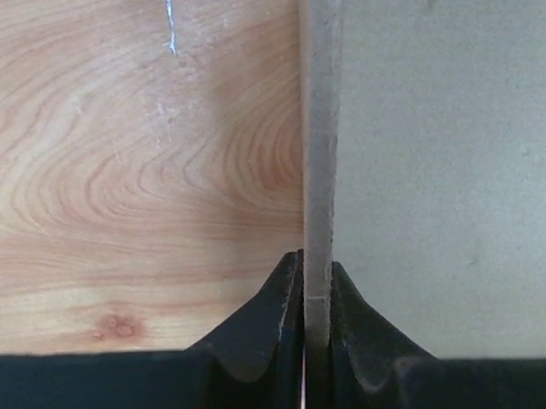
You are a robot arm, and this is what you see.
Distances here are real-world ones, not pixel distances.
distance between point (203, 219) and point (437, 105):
7.8 centimetres
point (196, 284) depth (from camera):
16.4 centimetres
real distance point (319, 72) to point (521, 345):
15.2 centimetres
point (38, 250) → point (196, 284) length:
4.9 centimetres
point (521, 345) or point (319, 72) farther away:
point (521, 345)
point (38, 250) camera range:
15.9 centimetres
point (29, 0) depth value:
12.8 centimetres
